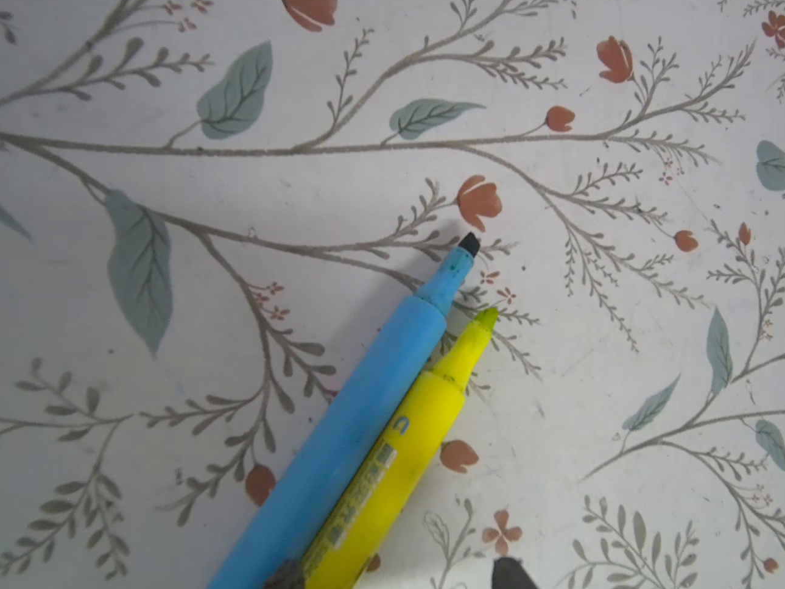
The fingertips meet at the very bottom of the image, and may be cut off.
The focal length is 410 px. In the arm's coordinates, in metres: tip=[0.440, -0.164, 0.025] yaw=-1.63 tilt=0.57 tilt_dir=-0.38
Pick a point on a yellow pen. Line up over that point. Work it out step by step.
Yellow pen: pixel (338, 556)
Spot straight below the gripper: (383, 543)
Offset right in the image ≈ -0.014 m
Offset up in the image ≈ 0.003 m
Image right, in the arm's axes = (cos(yaw), sin(yaw)) = (cos(-1.63), sin(-1.63)) = (-0.059, -0.998)
Image up, in the arm's axes = (-sin(yaw), cos(yaw)) = (0.998, -0.059)
Move = offset right × image right + offset up × image up = -0.014 × (-0.059, -0.998) + 0.003 × (0.998, -0.059) = (0.004, 0.014) m
Goal = tip + move = (0.440, -0.164) + (0.004, 0.014) = (0.444, -0.150) m
Length of the move = √(0.004² + 0.014²) = 0.015 m
Already lined up (within 0.02 m)? 0.015 < 0.02, so yes
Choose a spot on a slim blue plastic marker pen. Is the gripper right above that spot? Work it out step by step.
Slim blue plastic marker pen: pixel (281, 530)
Spot straight below the gripper: (383, 543)
Offset right in the image ≈ -0.028 m
Offset up in the image ≈ 0.009 m
Image right, in the arm's axes = (cos(yaw), sin(yaw)) = (cos(-1.63), sin(-1.63)) = (-0.059, -0.998)
Image up, in the arm's axes = (-sin(yaw), cos(yaw)) = (0.998, -0.059)
Move = offset right × image right + offset up × image up = -0.028 × (-0.059, -0.998) + 0.009 × (0.998, -0.059) = (0.011, 0.027) m
Goal = tip + move = (0.440, -0.164) + (0.011, 0.027) = (0.451, -0.137) m
Length of the move = √(0.011² + 0.027²) = 0.029 m
Lined up (within 0.02 m)? 0.029 ≥ 0.02, so no
